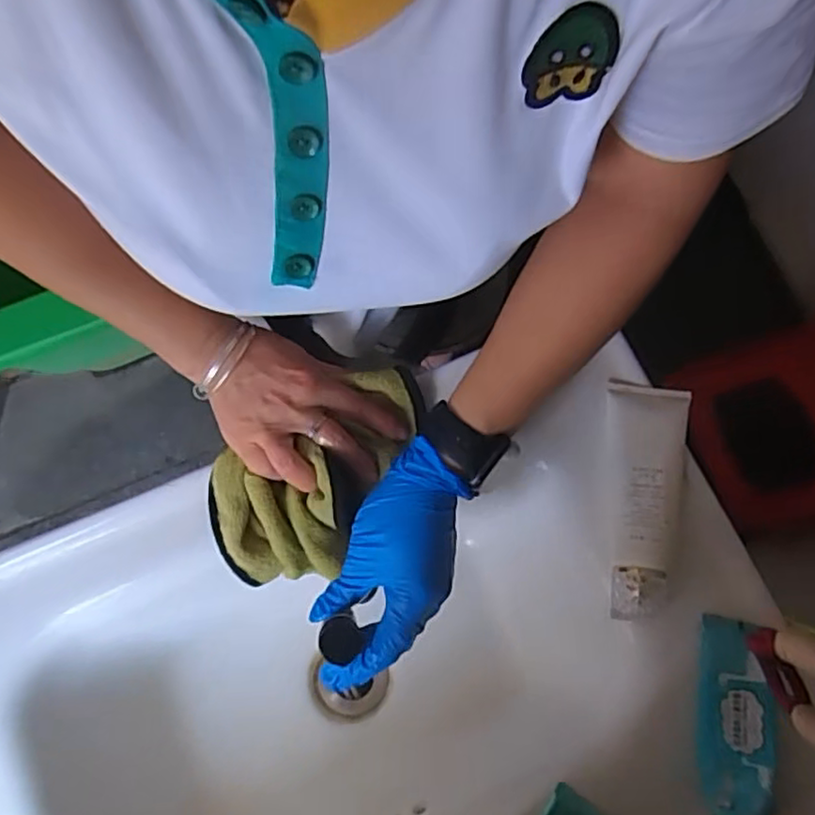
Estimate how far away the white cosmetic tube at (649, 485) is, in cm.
46.1
